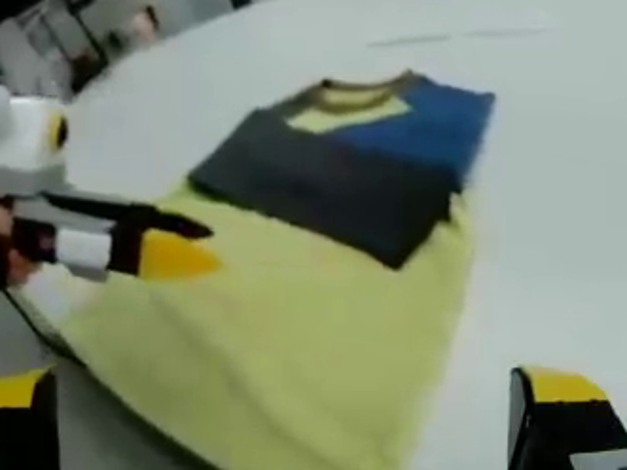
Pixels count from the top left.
sensor-to-folded shirt at <349, 175> distance: 35.9 cm.
the yellow sheet at <286, 353> depth estimate: 26.3 cm.
Euclidean the folded shirt at <349, 175>–the surface at <586, 25>: 40.0 cm.
